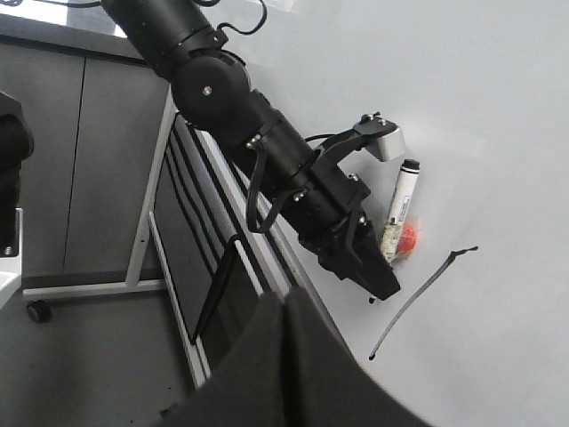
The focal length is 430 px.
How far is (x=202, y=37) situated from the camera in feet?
1.02

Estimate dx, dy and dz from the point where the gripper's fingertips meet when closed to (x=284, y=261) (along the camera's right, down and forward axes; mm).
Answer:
(-5, 43, 454)

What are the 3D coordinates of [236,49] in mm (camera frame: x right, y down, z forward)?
(-79, -240, 679)

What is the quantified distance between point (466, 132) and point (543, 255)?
0.345 feet

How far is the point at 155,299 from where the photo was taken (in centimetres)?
137.4

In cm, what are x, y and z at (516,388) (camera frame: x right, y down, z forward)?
(15.8, 12.7, 30.2)

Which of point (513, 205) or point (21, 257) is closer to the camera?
point (513, 205)

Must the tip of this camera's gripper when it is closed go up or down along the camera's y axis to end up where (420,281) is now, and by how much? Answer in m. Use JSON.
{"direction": "down", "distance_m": 0.034}

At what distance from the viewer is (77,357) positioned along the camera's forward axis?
3.789 feet

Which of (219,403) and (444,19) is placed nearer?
(219,403)

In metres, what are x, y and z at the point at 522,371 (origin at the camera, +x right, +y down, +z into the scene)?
(0.159, 0.114, 0.298)

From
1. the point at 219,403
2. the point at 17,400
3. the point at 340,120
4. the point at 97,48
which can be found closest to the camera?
the point at 219,403

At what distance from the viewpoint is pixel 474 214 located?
330mm

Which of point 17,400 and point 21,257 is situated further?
point 17,400

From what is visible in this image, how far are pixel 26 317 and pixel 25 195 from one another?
391mm

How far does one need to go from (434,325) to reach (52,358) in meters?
1.10

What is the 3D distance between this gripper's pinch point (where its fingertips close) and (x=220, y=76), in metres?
0.23

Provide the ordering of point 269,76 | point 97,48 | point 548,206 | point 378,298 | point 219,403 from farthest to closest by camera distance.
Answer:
1. point 97,48
2. point 269,76
3. point 378,298
4. point 548,206
5. point 219,403

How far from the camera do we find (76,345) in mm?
1178

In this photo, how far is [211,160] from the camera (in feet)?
2.49

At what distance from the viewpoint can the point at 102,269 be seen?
1250 mm

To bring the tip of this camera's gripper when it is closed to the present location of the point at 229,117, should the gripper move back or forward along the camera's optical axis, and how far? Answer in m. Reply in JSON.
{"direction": "forward", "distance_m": 0.201}

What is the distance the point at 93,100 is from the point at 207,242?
1.364 feet

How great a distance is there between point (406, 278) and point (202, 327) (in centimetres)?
52.8

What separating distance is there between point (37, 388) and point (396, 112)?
1.10 meters

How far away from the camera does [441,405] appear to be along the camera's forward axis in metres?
0.36

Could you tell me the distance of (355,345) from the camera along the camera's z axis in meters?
0.45
